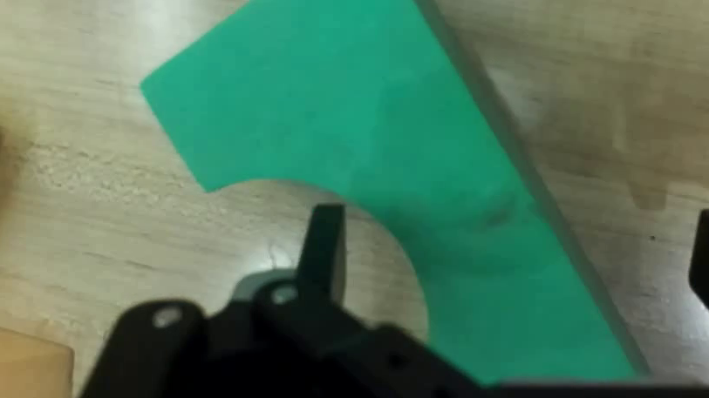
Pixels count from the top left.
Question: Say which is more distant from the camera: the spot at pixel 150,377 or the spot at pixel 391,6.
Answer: The spot at pixel 391,6.

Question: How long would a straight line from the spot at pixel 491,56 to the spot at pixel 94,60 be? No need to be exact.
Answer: 14 centimetres.

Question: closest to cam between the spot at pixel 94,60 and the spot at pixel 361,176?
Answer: The spot at pixel 361,176.

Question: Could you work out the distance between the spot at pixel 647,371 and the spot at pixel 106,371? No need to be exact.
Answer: 15 centimetres.

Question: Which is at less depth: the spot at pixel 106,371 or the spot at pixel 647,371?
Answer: The spot at pixel 106,371.

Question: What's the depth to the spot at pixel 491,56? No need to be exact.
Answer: 19 centimetres.

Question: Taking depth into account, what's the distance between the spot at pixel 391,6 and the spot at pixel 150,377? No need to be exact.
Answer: 10 centimetres.

